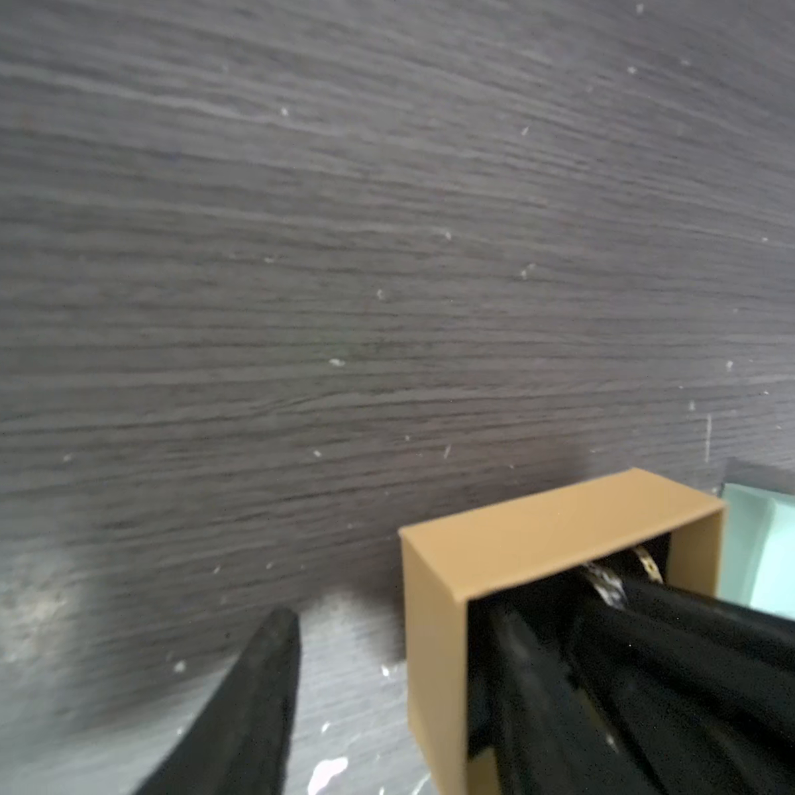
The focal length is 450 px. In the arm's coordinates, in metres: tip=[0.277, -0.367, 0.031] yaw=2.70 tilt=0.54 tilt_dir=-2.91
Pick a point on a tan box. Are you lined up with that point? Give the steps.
Tan box: pixel (454, 558)
Going straight down, the gripper lands at: (361, 598)
Error right in the picture ≈ 0.010 m
Error up in the picture ≈ 0.019 m
Picture right, in the arm's axes = (cos(yaw), sin(yaw)) = (cos(2.70), sin(2.70)) = (-0.904, 0.427)
Picture up, in the arm's axes = (-sin(yaw), cos(yaw)) = (-0.427, -0.904)
Move = error right · picture right + error up · picture up = 0.010 · (-0.904, 0.427) + 0.019 · (-0.427, -0.904) = (-0.017, -0.013) m
Target = tip + move = (0.277, -0.367) + (-0.017, -0.013) = (0.260, -0.380) m
Distance to move = √((-0.017)² + (-0.013)²) = 0.021 m
Lined up (within 0.02 m)? 0.021 ≥ 0.02, so no
